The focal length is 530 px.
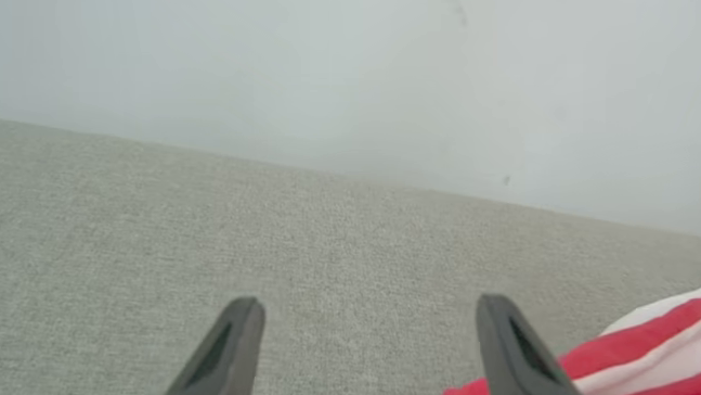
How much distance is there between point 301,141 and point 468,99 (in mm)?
176

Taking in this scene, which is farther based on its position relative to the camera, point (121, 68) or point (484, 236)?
point (121, 68)

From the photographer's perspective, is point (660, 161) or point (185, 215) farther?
point (660, 161)

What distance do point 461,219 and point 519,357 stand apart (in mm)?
231

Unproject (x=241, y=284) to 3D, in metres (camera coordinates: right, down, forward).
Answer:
(-0.048, 0.038, 0.229)

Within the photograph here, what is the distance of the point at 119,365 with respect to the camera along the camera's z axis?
18.5cm

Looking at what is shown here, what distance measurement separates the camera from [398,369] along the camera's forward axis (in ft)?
0.664

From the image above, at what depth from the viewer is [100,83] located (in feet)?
1.680

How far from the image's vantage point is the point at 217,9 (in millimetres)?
479

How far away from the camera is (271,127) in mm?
542

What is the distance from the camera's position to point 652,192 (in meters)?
0.590

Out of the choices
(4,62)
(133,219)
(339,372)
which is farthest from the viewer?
(4,62)

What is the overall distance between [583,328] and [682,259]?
0.126m

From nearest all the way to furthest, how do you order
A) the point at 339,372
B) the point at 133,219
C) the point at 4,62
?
the point at 339,372, the point at 133,219, the point at 4,62

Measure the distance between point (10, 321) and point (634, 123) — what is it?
0.568 metres

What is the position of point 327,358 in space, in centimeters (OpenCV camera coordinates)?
(-0.8, 6.3, 20.2)

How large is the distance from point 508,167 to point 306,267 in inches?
15.15

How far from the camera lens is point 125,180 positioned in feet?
0.943

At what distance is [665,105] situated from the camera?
53.4 centimetres

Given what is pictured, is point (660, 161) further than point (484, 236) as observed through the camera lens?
Yes

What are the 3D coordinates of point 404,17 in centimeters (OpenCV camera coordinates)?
(5.2, -16.6, 48.8)

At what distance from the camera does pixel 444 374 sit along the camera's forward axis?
0.670 ft

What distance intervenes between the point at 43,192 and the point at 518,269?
0.249m
